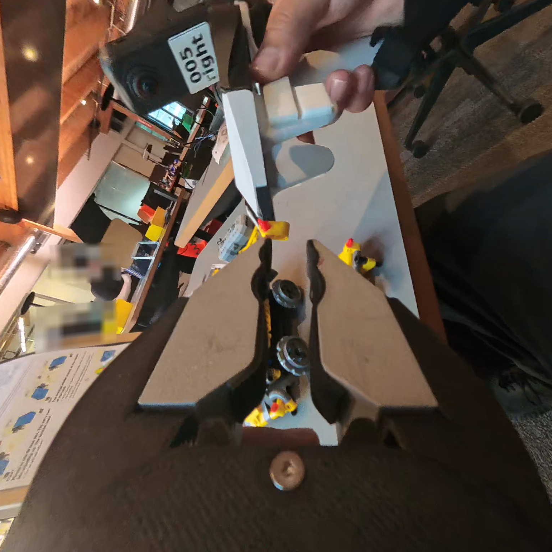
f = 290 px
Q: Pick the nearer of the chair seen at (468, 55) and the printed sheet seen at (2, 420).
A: the printed sheet
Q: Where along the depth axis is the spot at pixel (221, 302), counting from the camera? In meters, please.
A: about 0.094 m
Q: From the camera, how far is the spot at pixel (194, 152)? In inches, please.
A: about 43.7 in
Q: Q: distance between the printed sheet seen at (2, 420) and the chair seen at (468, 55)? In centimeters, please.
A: about 157.6 cm
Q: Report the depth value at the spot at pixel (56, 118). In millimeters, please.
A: about 4342 mm
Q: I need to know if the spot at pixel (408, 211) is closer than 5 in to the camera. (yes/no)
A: no
